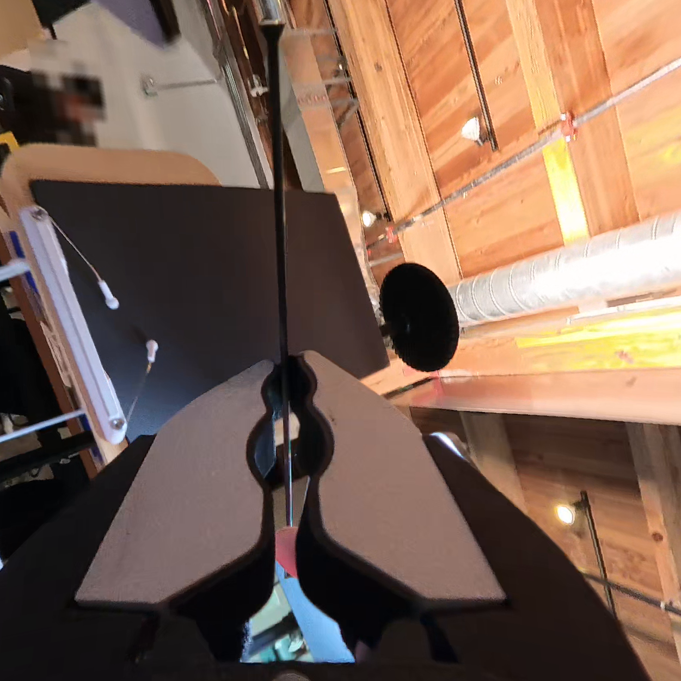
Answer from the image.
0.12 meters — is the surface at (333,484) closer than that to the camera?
yep
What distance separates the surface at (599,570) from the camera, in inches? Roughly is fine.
125 inches
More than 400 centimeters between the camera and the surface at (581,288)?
nope
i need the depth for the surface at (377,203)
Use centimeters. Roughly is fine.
425 centimeters
